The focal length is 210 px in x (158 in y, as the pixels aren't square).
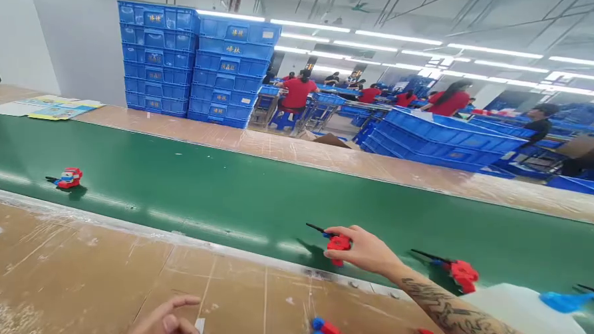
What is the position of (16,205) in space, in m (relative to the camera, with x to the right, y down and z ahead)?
(-0.635, 0.122, 0.285)

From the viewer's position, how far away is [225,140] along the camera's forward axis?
1004mm

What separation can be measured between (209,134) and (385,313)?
3.239ft

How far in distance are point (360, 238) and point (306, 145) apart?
88.5cm

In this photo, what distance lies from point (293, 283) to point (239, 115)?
1208 millimetres

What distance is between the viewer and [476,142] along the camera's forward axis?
1686mm

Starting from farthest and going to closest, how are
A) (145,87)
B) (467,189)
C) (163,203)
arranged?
(467,189)
(163,203)
(145,87)

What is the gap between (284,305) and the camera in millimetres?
395

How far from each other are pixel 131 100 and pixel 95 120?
1.232 ft

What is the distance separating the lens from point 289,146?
1209mm

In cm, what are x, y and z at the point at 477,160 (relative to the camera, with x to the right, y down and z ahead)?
(105.9, -5.3, 187.8)

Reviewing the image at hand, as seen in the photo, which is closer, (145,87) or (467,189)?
(145,87)

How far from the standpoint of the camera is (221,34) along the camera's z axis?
1010mm

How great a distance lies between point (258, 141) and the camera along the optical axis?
1.13 metres

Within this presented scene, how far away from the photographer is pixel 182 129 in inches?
38.96

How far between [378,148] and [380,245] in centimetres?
163.5

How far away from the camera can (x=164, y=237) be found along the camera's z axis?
396 millimetres

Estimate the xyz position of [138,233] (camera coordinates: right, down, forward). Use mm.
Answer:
(-337, 200, 372)

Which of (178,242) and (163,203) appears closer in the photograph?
(178,242)

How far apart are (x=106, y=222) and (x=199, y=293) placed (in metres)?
0.29

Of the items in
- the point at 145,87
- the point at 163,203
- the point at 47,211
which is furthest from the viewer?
the point at 163,203

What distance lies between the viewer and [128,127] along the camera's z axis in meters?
0.83

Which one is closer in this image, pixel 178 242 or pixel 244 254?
pixel 178 242
